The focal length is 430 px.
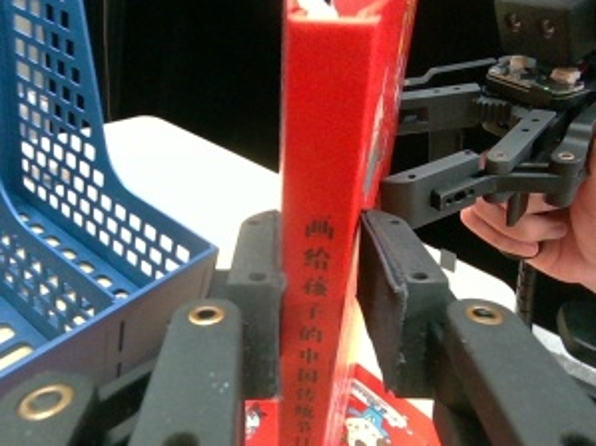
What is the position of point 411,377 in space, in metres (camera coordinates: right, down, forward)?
(0.020, 0.028, 0.079)

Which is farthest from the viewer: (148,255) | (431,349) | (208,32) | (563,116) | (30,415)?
(208,32)

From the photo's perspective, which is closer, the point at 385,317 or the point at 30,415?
the point at 30,415

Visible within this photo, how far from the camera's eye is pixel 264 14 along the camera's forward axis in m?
1.26

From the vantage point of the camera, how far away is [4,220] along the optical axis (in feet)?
0.89

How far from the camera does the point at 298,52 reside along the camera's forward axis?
62mm

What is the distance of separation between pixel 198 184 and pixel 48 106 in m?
0.23

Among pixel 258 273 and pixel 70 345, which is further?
pixel 70 345

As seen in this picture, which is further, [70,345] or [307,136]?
[70,345]

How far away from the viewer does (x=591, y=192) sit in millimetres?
224

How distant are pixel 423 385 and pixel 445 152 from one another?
0.640 feet

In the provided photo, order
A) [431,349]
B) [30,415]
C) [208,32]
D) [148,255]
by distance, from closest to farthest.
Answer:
[30,415] < [431,349] < [148,255] < [208,32]

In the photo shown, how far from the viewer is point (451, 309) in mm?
71

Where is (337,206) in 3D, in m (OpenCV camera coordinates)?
(0.007, -0.003, 0.075)

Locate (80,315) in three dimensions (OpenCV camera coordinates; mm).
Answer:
(-136, 58, 264)

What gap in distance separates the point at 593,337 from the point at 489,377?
48.1 centimetres

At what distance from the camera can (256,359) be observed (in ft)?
0.27

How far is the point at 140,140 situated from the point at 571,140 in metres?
0.55

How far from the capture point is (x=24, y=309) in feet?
0.98

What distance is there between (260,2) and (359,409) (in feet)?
4.07

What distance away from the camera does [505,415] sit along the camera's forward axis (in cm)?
5.0

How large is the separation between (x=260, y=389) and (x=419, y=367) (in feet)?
0.10

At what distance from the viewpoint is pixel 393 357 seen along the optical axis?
0.08m
